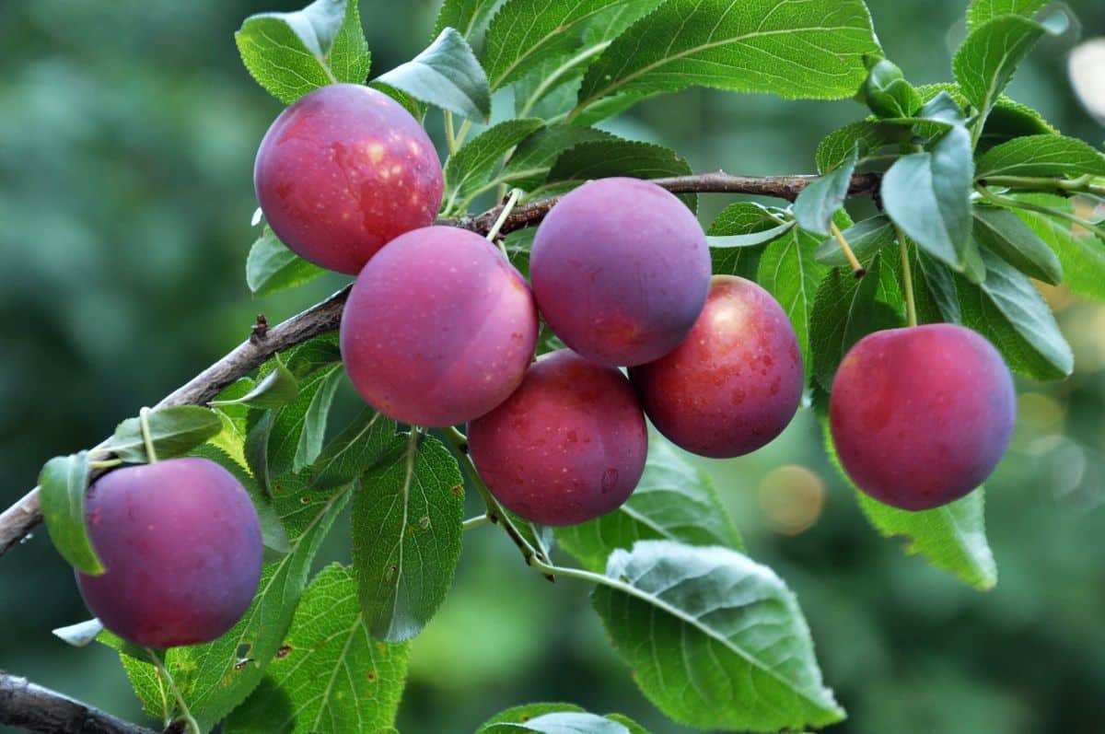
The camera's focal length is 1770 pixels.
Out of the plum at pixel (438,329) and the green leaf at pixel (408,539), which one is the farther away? green leaf
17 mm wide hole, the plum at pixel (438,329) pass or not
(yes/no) no
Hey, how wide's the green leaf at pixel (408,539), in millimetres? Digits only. 26
